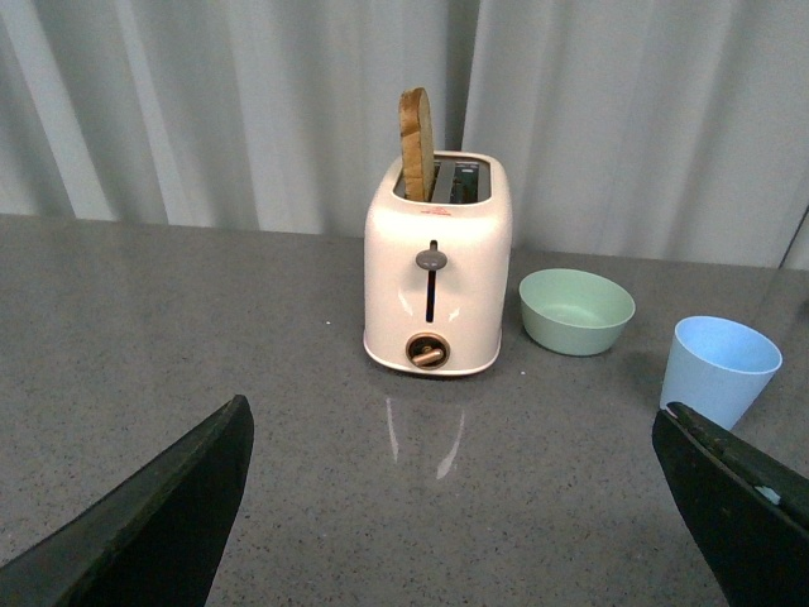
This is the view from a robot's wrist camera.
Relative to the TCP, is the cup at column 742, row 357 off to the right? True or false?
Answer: true
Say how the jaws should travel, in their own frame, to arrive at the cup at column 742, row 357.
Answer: right 11.1 inches, down 7.0 inches, forward 10.7 inches
